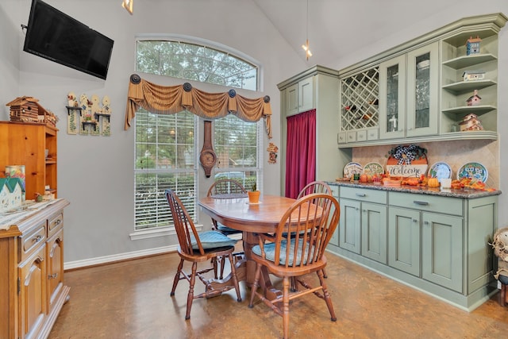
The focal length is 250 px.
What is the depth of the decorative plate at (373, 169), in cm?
344.7
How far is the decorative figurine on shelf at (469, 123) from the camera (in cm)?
241.3
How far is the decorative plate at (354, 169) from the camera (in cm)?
366.6
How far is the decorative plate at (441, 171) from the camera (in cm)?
276.8
